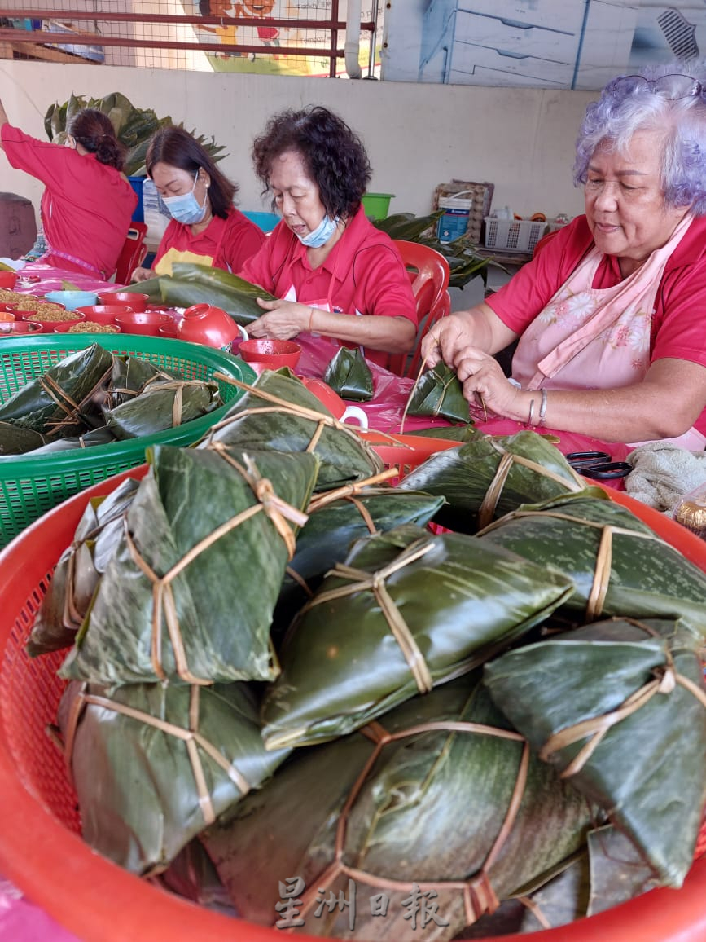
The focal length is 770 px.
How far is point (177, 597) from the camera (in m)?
0.69
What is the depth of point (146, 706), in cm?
68.4
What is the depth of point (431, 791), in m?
0.65
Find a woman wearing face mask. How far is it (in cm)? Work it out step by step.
Location: (326, 242)
Opposite edges: (289, 112), (372, 361)
Span in pixels = √((372 - 289)² + (361 - 112)²) = 262 px
Real span ≈ 67.9 cm
Distance = focal length × real span / span in pixels = 770 × 67.9 / 262 = 199.6 cm
